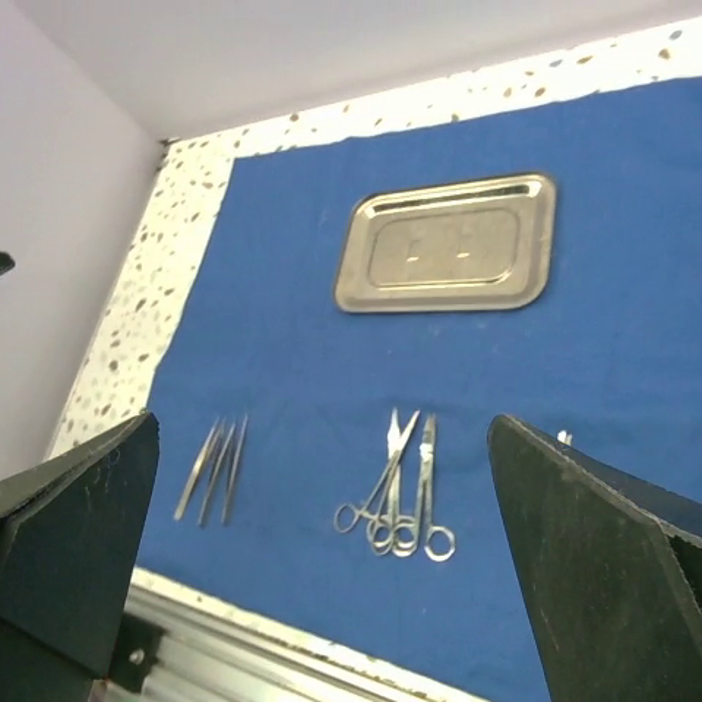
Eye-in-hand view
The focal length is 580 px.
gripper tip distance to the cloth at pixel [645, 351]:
43.3 cm.
